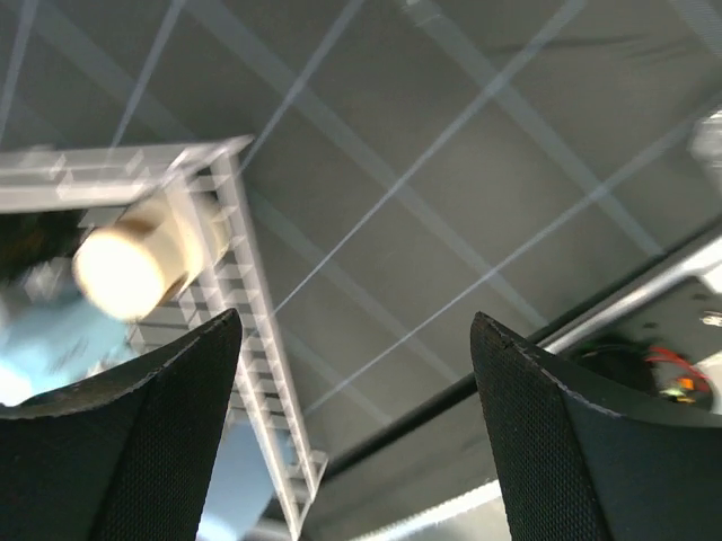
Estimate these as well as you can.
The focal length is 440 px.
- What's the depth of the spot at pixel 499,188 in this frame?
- 13.3 inches, roughly.
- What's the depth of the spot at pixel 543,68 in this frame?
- 11.6 inches, roughly.
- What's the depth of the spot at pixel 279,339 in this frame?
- 18.7 inches, roughly.
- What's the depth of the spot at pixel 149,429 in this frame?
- 3.5 inches, roughly.
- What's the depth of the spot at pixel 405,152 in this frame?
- 13.6 inches, roughly.
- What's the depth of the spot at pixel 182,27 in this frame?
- 13.5 inches, roughly.
